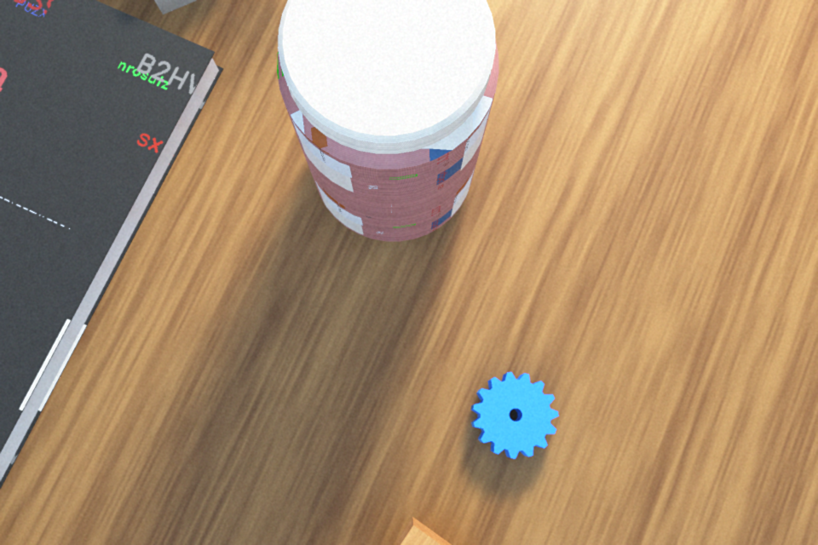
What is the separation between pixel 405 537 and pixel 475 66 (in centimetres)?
20.2

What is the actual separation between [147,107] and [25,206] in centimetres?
7.5

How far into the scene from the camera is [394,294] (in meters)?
0.400

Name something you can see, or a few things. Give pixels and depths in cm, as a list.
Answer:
- jar (389, 106): 26.8 cm

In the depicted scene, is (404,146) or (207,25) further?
(207,25)

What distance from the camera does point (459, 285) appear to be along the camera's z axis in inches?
15.77

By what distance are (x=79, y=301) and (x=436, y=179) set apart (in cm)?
18.6

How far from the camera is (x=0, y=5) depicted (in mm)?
406

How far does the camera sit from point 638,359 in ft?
1.292

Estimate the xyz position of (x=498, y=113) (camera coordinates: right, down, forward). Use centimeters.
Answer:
(4.6, -8.3, 41.7)

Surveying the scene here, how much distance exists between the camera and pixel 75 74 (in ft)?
1.310

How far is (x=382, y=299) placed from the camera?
1.309 feet

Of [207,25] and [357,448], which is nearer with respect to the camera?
[357,448]

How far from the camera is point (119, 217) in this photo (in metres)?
0.386

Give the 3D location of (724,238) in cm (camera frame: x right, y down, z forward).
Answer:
(15.9, -1.7, 40.5)

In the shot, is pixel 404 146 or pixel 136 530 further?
pixel 136 530

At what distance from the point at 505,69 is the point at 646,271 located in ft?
0.419

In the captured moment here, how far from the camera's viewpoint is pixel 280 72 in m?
0.290
